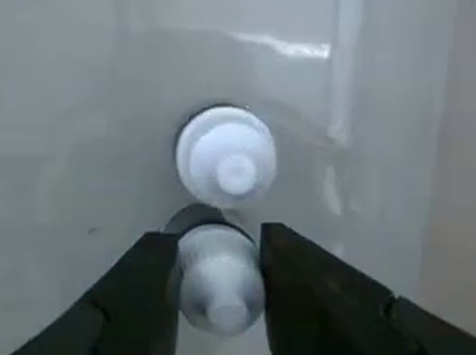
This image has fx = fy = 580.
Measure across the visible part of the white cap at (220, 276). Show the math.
Actual span ≈ 1.8 cm
Opposite edges: (219, 224), (222, 333)
Span in pixels = sqrt((222 - 219)^2 + (333 - 224)^2) = 109 px
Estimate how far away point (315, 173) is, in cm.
12.7
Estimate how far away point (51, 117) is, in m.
0.126
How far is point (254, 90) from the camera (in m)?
0.125
